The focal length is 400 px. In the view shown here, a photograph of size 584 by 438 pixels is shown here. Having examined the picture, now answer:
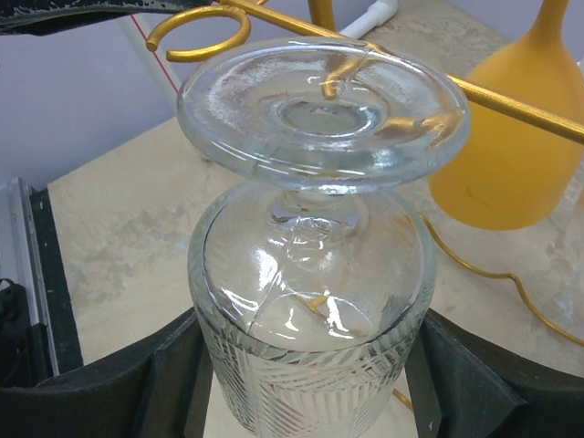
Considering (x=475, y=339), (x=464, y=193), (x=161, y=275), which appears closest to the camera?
(x=475, y=339)

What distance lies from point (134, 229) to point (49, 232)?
14.1cm

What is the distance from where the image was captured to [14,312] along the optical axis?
0.496 meters

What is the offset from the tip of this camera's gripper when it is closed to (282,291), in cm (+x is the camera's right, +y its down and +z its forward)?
(-1.0, -1.2, -5.8)

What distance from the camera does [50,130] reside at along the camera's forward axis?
1.961 feet

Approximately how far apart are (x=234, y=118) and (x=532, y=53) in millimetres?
153

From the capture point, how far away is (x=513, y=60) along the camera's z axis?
172mm

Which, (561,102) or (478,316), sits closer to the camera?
(561,102)

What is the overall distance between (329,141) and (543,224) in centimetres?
42.8

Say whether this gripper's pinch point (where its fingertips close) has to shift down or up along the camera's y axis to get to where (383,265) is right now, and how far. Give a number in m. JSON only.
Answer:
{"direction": "up", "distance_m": 0.017}

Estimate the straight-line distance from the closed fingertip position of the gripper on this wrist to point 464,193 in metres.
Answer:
0.123

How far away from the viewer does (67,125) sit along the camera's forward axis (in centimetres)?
60.2

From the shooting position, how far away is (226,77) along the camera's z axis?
0.293 ft

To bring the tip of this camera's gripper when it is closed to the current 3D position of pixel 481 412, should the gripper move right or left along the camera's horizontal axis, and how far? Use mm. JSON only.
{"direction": "right", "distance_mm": 27}

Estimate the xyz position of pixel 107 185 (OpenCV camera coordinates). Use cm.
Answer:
(-26.7, -4.8, 59.1)

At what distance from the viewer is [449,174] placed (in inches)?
8.74

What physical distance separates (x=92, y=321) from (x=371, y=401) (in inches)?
17.99

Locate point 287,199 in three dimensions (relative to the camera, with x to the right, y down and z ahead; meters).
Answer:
(-0.001, -0.005, 0.095)

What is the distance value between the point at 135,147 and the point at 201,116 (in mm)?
592

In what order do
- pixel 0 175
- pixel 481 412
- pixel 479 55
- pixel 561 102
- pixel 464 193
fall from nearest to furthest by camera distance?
pixel 481 412, pixel 561 102, pixel 464 193, pixel 479 55, pixel 0 175

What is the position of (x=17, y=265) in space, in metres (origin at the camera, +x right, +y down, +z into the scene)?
(-0.364, 0.063, 0.546)

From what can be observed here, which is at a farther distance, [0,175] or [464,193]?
[0,175]

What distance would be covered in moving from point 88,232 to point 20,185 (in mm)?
174

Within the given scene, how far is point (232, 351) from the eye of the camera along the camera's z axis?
0.093 m

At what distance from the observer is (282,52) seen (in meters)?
0.097

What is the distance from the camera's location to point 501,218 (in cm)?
21.5

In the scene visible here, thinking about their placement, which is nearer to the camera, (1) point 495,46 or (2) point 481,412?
(2) point 481,412
